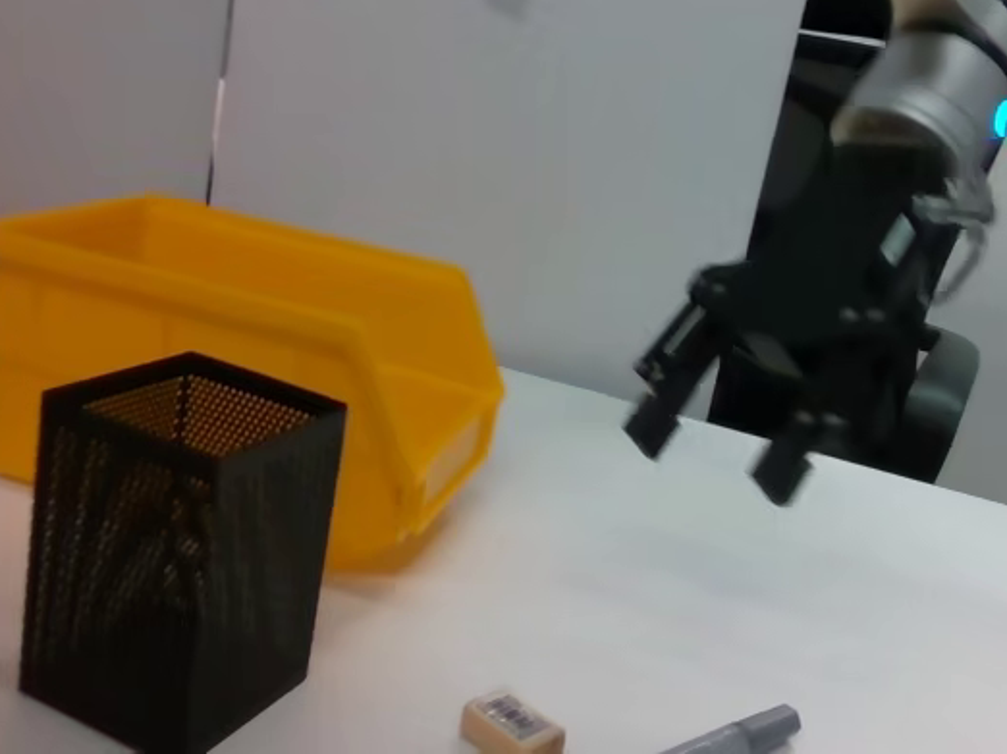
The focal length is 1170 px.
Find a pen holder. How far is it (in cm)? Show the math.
Location: (170, 571)
Edges: (29, 540), (323, 567)
Apparent span = √((323 - 29)² + (567 - 540)²) = 295 px
True span ≈ 9.7 cm
Depth = focal length · true span / apparent span = 1170 · 9.7 / 295 = 38.5 cm
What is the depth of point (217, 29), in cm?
86.0
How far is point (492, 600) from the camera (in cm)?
52.5
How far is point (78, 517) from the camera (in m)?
0.38
